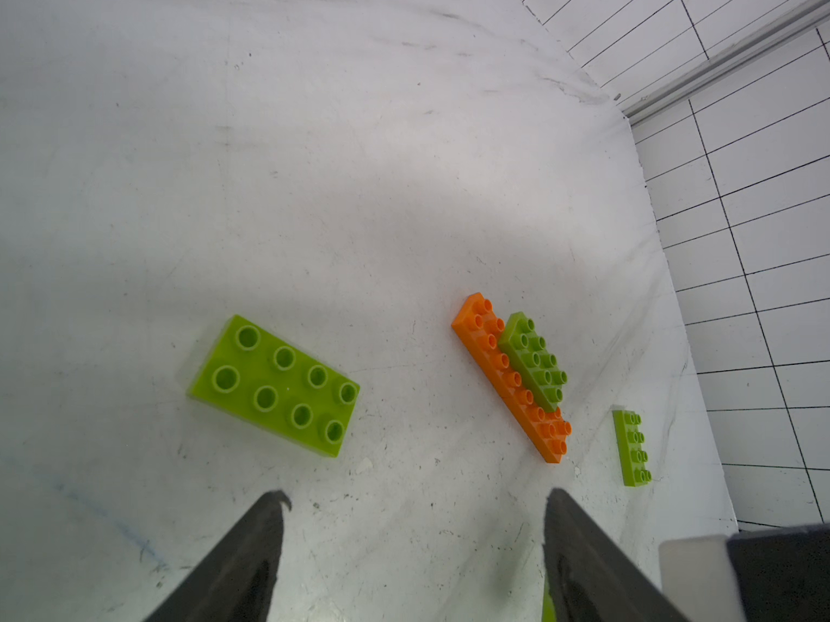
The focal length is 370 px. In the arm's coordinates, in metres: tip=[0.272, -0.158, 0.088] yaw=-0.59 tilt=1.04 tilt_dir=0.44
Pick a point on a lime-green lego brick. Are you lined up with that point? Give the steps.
Lime-green lego brick: pixel (260, 378)
Going straight down, the gripper lands at: (275, 483)
Offset right in the image ≈ -0.014 m
Offset up in the image ≈ 0.036 m
Image right, in the arm's axes = (cos(yaw), sin(yaw)) = (cos(-0.59), sin(-0.59)) = (0.831, -0.556)
Image up, in the arm's axes = (-sin(yaw), cos(yaw)) = (0.556, 0.831)
Move = offset right × image right + offset up × image up = -0.014 × (0.831, -0.556) + 0.036 × (0.556, 0.831) = (0.008, 0.038) m
New position = tip + move = (0.272, -0.158) + (0.008, 0.038) = (0.280, -0.120) m
Length of the move = √(0.008² + 0.038²) = 0.039 m
Lined up (within 0.02 m)? 0.039 ≥ 0.02, so no
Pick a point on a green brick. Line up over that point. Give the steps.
Green brick: pixel (626, 419)
Going straight down, the gripper lands at: (275, 483)
Offset right in the image ≈ 0.349 m
Offset up in the image ≈ 0.035 m
Image right, in the arm's axes = (cos(yaw), sin(yaw)) = (cos(-0.59), sin(-0.59)) = (0.831, -0.556)
Image up, in the arm's axes = (-sin(yaw), cos(yaw)) = (0.556, 0.831)
Move = offset right × image right + offset up × image up = 0.349 × (0.831, -0.556) + 0.035 × (0.556, 0.831) = (0.309, -0.165) m
New position = tip + move = (0.272, -0.158) + (0.309, -0.165) = (0.581, -0.323) m
Length of the move = √(0.309² + (-0.165)²) = 0.350 m
Lined up already (within 0.02 m)? 0.350 ≥ 0.02, so no
